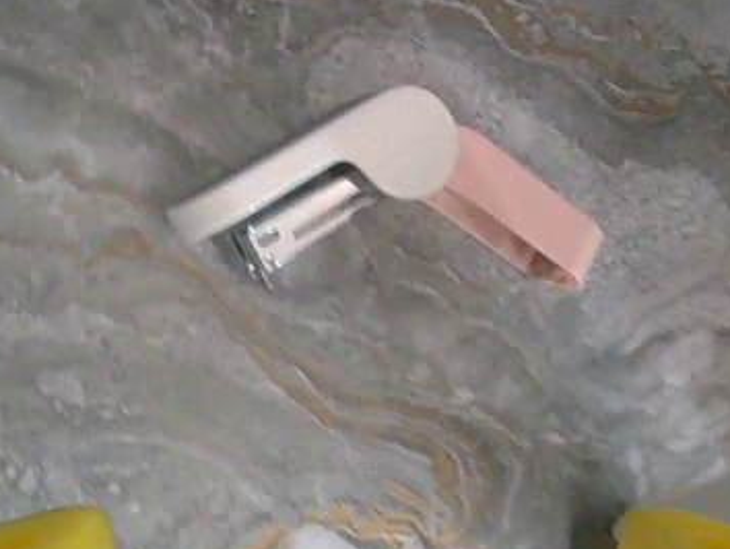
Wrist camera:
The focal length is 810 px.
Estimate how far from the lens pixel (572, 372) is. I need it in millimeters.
about 237 millimeters

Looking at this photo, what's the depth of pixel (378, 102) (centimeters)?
about 17.9 centimeters

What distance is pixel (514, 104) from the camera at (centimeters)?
about 22.7 centimeters

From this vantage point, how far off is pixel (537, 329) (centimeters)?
about 23.1 centimeters

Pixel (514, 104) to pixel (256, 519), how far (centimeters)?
about 13.0 centimeters

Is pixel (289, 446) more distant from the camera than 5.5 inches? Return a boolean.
true

